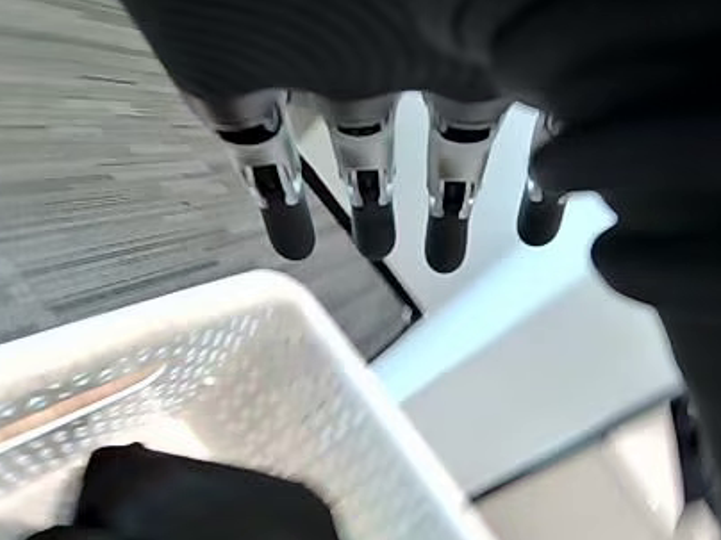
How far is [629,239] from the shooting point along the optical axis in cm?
7.2

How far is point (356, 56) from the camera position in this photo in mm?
85

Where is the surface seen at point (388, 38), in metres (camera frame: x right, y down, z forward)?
(0.004, -0.033, 0.080)

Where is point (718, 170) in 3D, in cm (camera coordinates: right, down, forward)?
(3.7, -1.0, 5.4)

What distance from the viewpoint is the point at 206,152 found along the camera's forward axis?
1714 mm

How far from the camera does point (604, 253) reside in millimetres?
76

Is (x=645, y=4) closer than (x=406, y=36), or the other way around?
(x=645, y=4)

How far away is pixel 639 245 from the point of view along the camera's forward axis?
0.230 ft

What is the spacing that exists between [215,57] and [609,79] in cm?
6.1

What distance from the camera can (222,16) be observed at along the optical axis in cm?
8.0

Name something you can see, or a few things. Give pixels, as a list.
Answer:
- basket [354,396]

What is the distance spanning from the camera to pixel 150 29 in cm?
8.8

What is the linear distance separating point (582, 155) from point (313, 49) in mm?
43

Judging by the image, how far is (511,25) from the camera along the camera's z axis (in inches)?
2.46

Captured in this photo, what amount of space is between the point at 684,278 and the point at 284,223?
127 millimetres

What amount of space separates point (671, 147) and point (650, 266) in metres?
0.018

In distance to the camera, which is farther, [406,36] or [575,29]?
[406,36]
